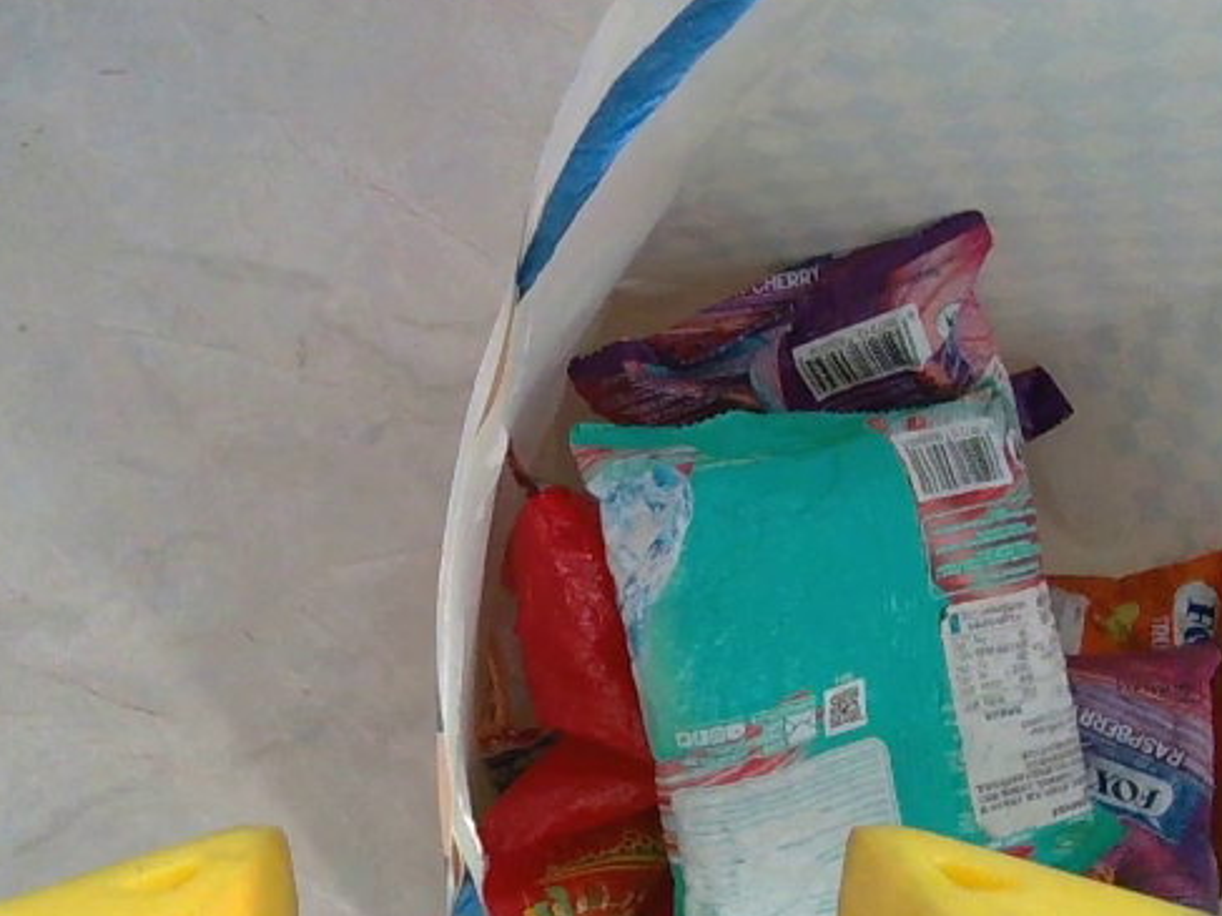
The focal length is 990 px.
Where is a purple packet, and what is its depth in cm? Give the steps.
Position in the image: (879, 327)
Endpoints: (600, 416), (976, 299)
Apparent size = √((976 - 600)² + (416 - 299)²) = 394 px
Physical size ≈ 11.3 cm
Distance from the camera = focal length · physical size / apparent size = 990 · 11.3 / 394 = 28.4 cm
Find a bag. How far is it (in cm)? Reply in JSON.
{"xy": [821, 76], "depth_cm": 20.2}
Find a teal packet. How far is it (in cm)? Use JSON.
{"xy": [851, 666], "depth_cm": 23.6}
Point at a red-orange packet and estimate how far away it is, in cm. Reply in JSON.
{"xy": [1180, 603], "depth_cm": 29.5}
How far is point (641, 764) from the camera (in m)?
0.248
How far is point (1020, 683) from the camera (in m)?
0.245
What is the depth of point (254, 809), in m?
0.339
